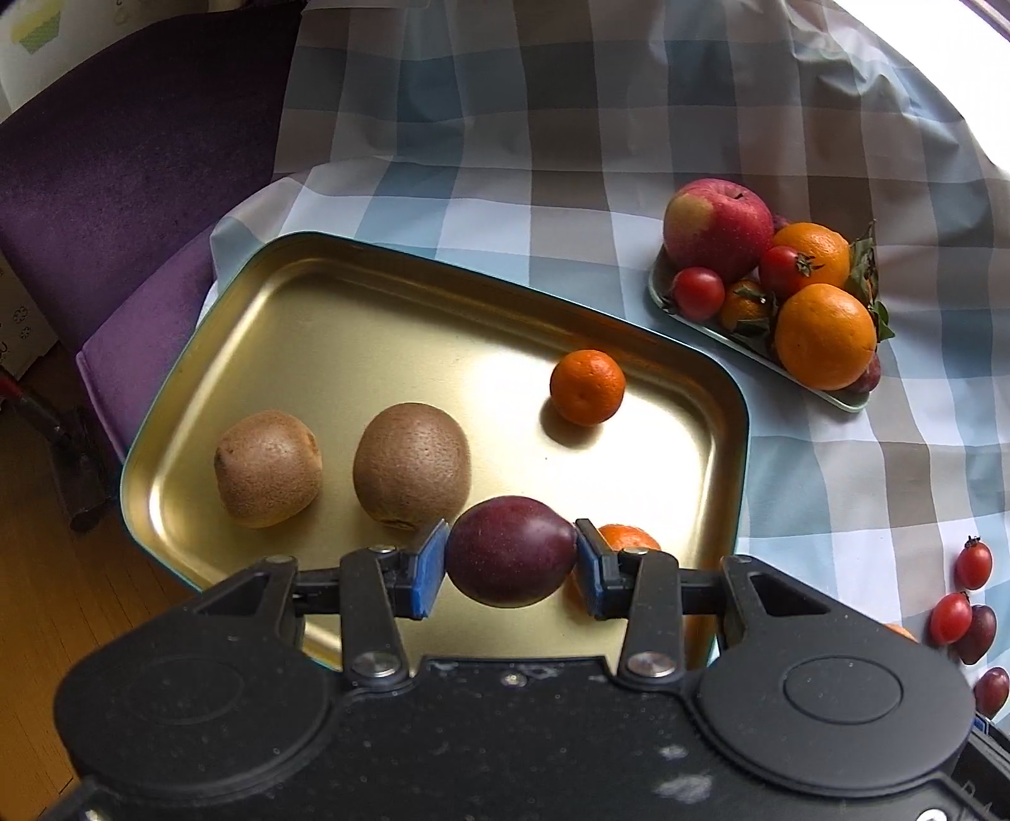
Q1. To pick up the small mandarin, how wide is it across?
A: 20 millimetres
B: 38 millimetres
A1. B

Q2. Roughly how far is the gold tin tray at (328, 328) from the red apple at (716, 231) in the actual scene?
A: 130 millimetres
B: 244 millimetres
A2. B

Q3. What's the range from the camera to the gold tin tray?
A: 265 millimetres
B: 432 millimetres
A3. A

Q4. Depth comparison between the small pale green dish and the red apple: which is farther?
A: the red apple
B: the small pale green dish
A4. B

